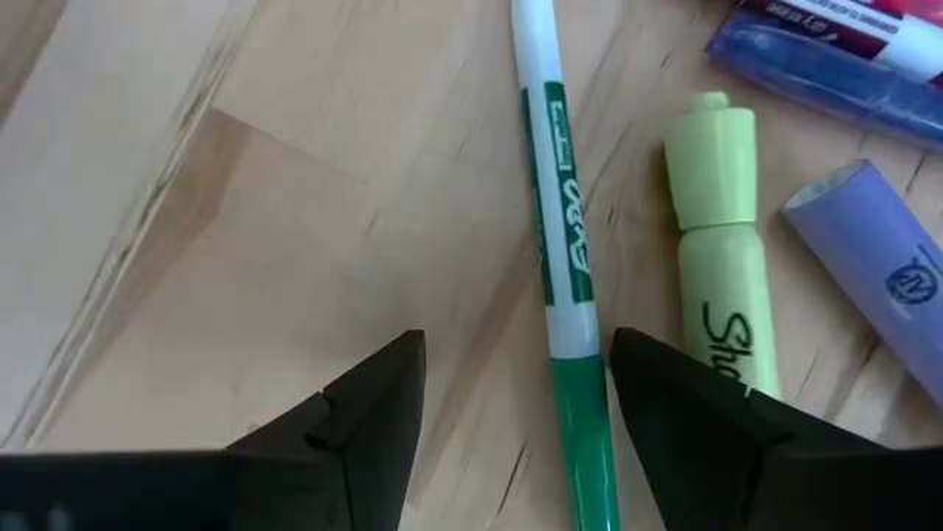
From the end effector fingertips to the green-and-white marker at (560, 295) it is 16 mm.
